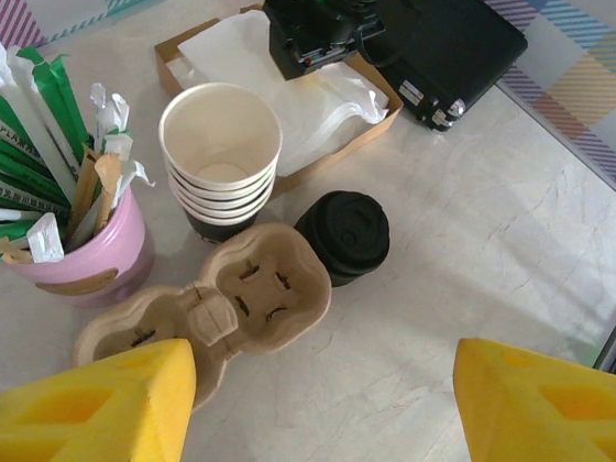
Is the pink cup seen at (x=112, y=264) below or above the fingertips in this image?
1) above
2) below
1
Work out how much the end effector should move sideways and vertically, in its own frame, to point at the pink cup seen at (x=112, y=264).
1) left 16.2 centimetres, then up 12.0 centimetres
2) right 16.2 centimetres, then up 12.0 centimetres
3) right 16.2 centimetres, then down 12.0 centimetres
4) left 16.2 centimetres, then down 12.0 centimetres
4
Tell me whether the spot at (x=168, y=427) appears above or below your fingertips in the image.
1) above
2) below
2
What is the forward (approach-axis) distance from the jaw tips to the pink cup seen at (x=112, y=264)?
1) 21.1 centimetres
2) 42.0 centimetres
1
